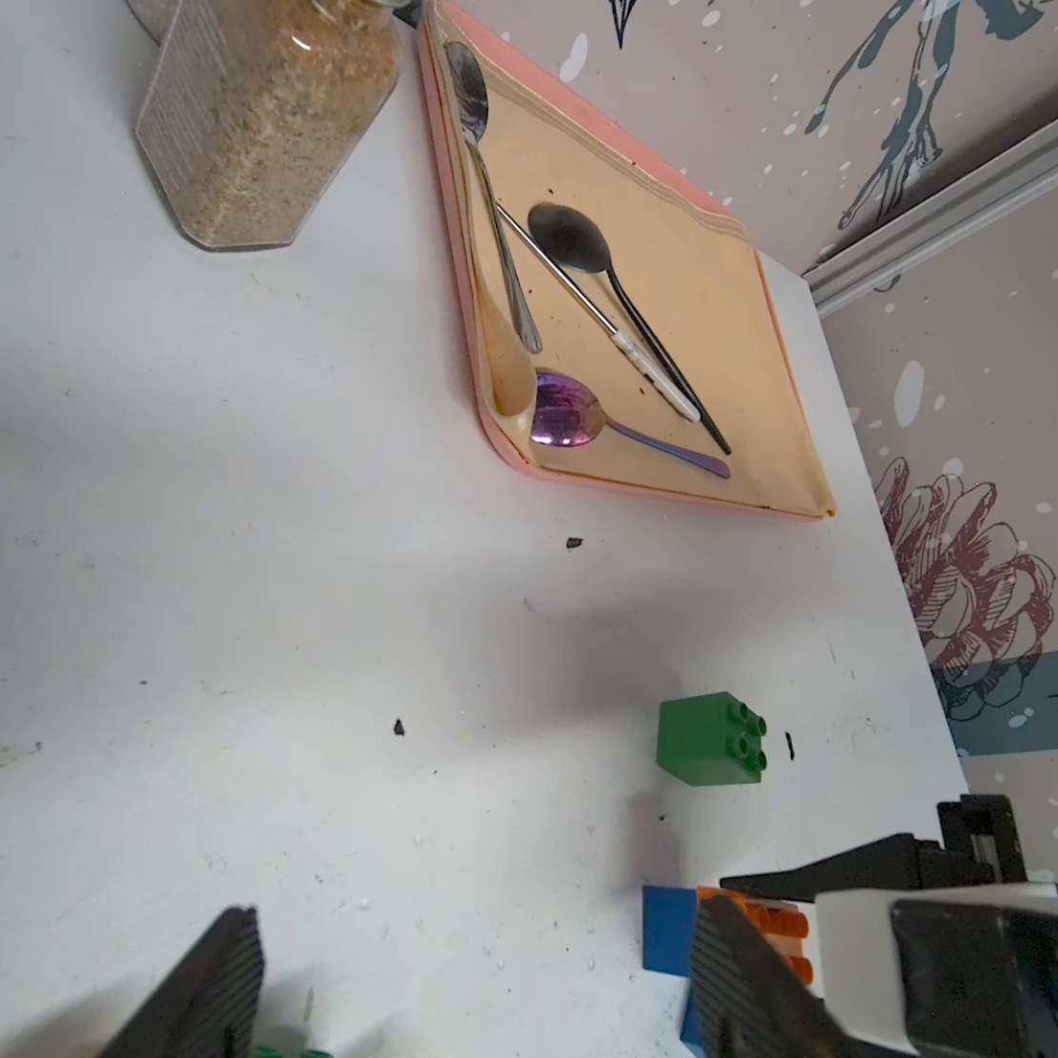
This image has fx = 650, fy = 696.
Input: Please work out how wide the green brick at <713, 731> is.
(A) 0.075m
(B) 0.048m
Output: B
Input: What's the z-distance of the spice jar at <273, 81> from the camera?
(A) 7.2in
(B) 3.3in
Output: A
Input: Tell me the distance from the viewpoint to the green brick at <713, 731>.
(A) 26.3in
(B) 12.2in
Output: B
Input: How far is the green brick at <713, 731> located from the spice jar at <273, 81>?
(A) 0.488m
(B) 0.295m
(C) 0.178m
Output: B
